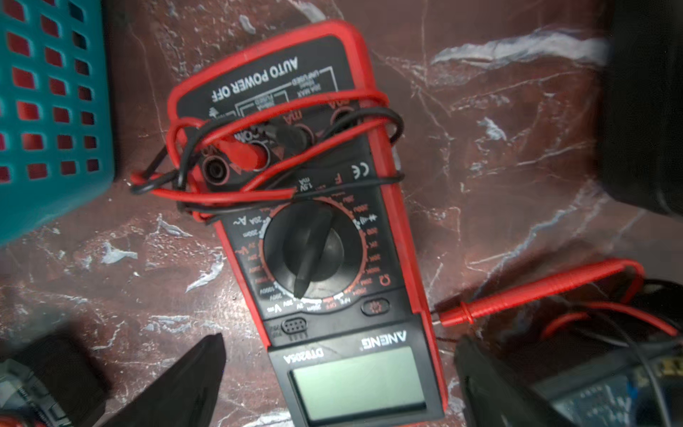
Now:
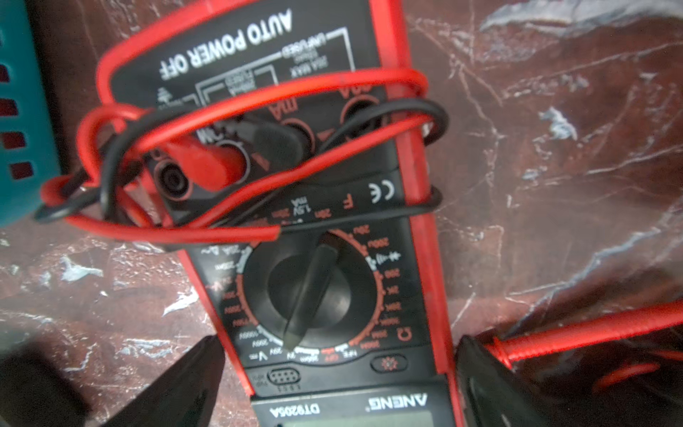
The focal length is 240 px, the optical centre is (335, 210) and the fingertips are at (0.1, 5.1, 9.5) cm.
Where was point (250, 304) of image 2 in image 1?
[268, 263]
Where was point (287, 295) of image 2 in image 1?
[296, 253]
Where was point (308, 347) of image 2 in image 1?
[313, 298]
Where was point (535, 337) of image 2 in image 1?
[491, 297]
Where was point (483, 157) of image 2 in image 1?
[440, 154]
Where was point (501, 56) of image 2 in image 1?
[446, 82]
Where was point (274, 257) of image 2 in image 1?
[286, 224]
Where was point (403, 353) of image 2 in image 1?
[385, 297]
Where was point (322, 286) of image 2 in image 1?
[321, 244]
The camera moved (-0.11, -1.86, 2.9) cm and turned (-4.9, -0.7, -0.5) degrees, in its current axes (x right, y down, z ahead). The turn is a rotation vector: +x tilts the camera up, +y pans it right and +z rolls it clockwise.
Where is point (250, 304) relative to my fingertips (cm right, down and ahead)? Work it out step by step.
Match in image 1: (268, 263)
Lens distortion: small
Without the rotation = (268, 263) rotated by (4.9, 0.7, 0.5) degrees = (272, 241)
Shift in y = 241 - 304 = -63 px
Pixels from centre = 241 - 210 = 31 px
Depth = (focal length * move down - pixels from centre * move ahead) / shift = (240 * (-1.86) - 31 * 2.9) / (-63) = (-446.4 - 89.9) / (-63) = -536.3 / (-63) = 8.5 cm
Right of the camera ≈ -3.0 cm
Down from the camera ≈ 3.1 cm
Offset = (right, down, depth) - fingertips = (-3.0, 3.1, 8.5) - (0.1, 5.1, 9.5) = (-3.1, -2.0, -1.0) cm
Between the fingers? no
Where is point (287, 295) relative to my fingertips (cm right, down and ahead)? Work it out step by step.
Match in image 1: (296, 253)
Lens distortion: small
Without the rotation = (296, 253) rotated by (4.9, 0.7, 0.5) degrees = (299, 232)
Shift in y = 232 - 295 = -63 px
Pixels from centre = 232 - 210 = 22 px
Depth = (focal length * move down - pixels from centre * move ahead) / shift = (240 * (-1.86) - 22 * 2.9) / (-63) = (-446.4 - 63.8) / (-63) = -510.2 / (-63) = 8.1 cm
Right of the camera ≈ -1.6 cm
Down from the camera ≈ 2.7 cm
Offset = (right, down, depth) - fingertips = (-1.6, 2.7, 8.1) - (0.1, 5.1, 9.5) = (-1.7, -2.4, -1.4) cm
Between the fingers? no
